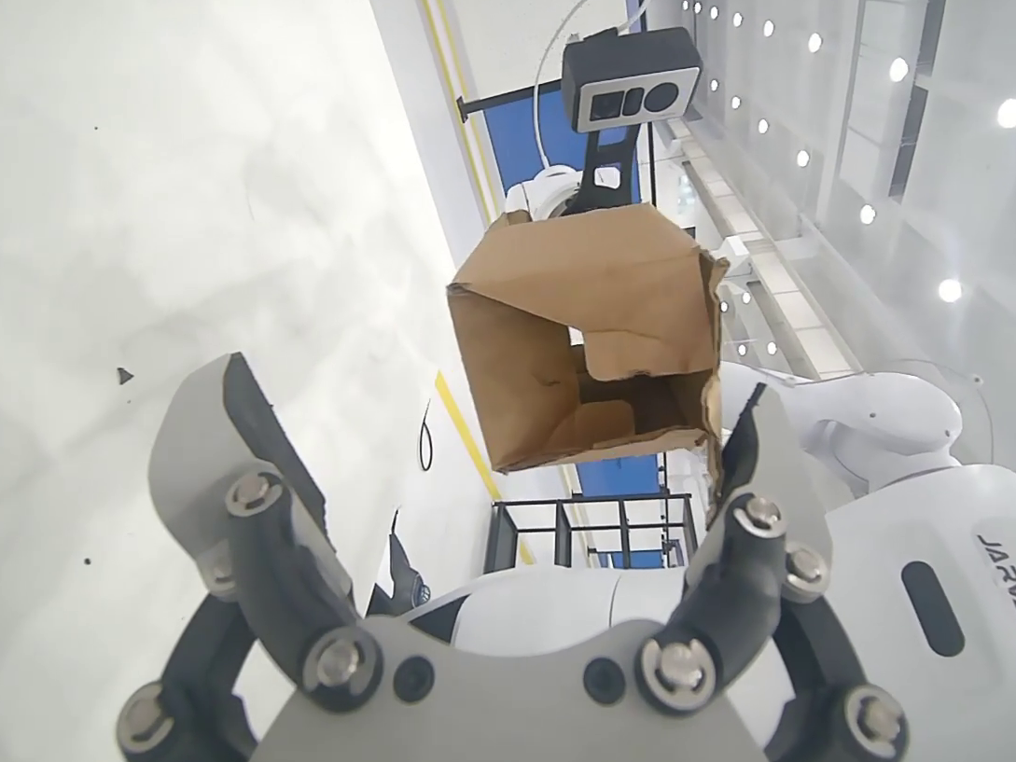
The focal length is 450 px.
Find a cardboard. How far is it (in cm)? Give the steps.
Location: (621, 276)
Endpoints: (458, 342), (720, 332)
Size in the image = √((720 - 458)² + (342 - 332)²) = 262 px
Physical size ≈ 8.8 cm
Depth = focal length × physical size / size in the image = 450 × 8.8 / 262 = 15.1 cm
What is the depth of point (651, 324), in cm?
15.1
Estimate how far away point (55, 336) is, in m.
0.176
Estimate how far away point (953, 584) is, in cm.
30.2
